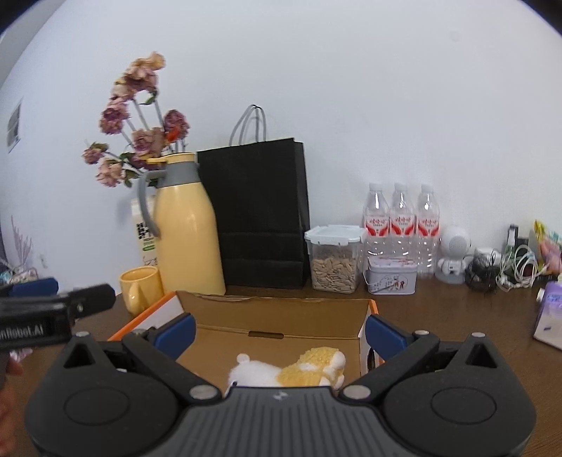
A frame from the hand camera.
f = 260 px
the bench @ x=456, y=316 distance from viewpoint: 0.397 m
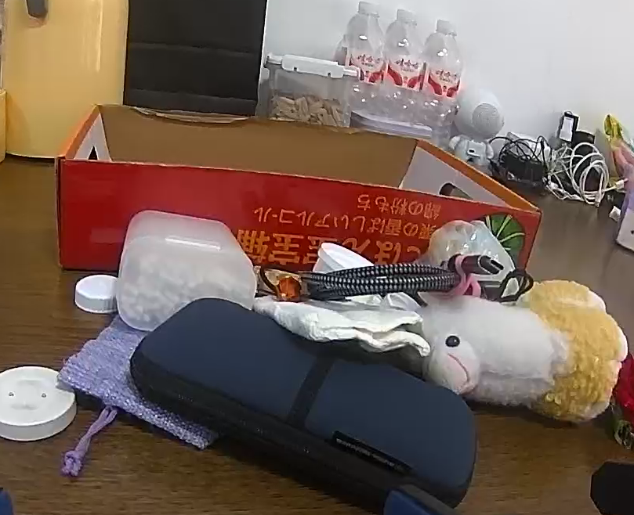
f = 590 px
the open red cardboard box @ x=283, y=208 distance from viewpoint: 0.360 m
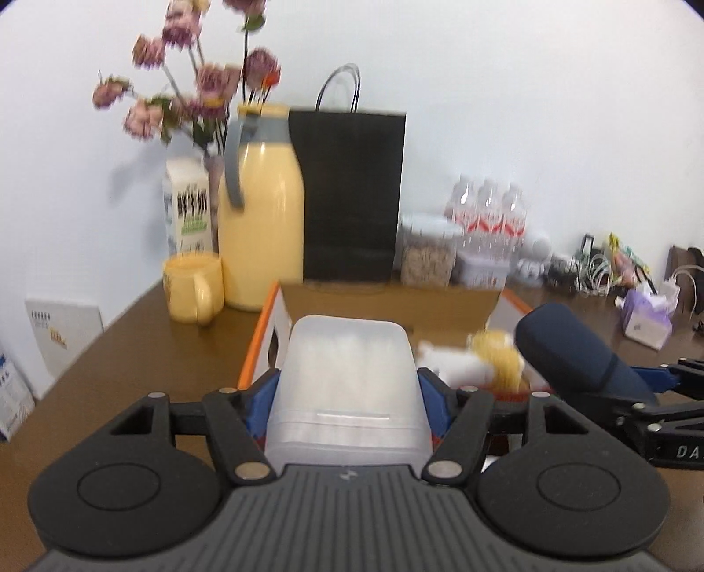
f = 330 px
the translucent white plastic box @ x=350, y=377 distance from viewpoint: 0.129 m
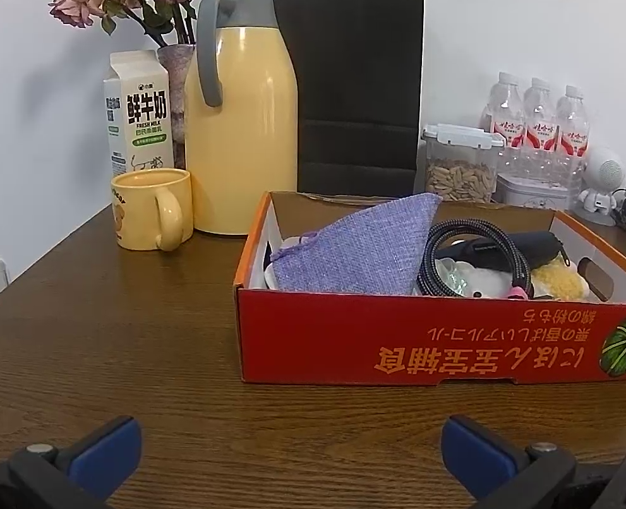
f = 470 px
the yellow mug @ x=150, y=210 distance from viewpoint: 0.495 m
